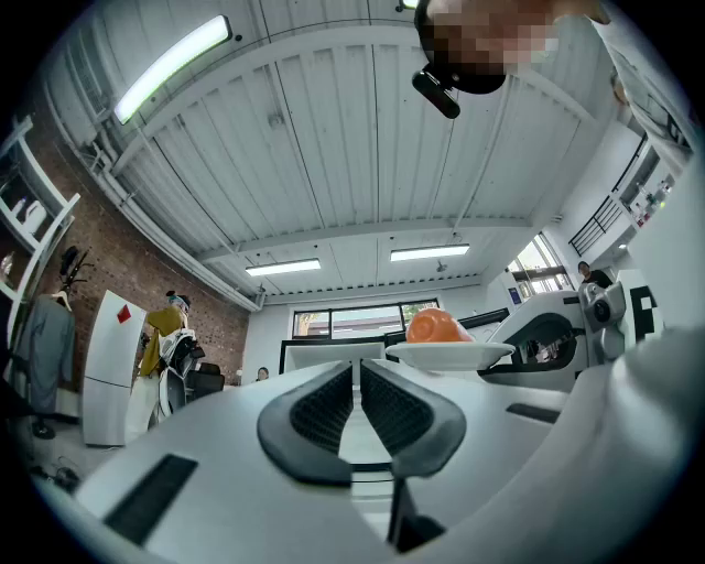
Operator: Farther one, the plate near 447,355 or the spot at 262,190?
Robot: Probably the spot at 262,190.
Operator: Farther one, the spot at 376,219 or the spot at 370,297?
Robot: Probably the spot at 370,297.
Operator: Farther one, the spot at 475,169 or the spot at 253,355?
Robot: Probably the spot at 253,355.
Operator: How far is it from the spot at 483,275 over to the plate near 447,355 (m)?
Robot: approx 4.72 m
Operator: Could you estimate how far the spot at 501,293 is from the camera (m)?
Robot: Estimated at 3.51 m.
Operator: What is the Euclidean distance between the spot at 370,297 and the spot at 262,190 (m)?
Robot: Around 3.03 m.
